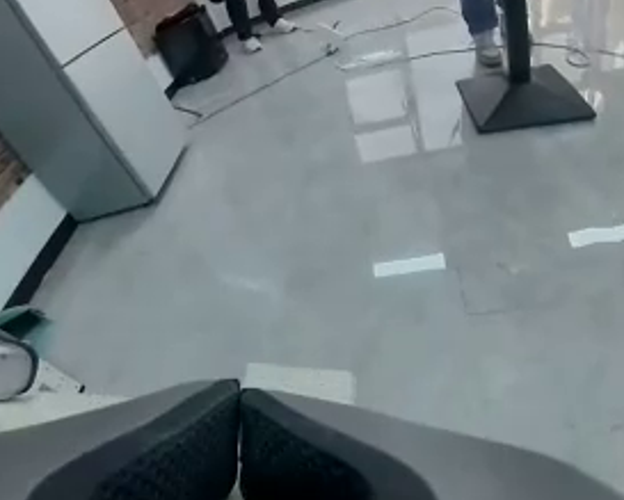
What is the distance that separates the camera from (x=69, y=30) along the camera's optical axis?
920mm

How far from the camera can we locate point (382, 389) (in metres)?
0.61

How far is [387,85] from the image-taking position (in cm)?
138.1

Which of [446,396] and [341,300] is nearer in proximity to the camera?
[446,396]

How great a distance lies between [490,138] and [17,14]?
154.9 centimetres

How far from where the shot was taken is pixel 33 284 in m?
1.15

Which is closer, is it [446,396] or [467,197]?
[446,396]

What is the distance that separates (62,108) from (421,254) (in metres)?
1.30

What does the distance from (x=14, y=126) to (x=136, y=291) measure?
97.0 centimetres

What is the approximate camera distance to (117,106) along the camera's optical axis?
115.7cm

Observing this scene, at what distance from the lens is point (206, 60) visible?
7.491 ft

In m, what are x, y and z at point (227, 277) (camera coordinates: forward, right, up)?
(0.905, -0.220, -0.074)

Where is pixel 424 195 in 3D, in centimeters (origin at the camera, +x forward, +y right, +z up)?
(89.5, 28.6, 13.6)

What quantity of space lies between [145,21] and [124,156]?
1.66 meters

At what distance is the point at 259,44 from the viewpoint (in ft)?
8.06

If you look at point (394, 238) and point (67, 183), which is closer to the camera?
point (394, 238)

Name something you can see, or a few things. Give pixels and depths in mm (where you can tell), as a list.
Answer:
- grey cabinet (30, 49): 858 mm
- bin (298, 384)

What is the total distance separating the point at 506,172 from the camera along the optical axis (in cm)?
85.9
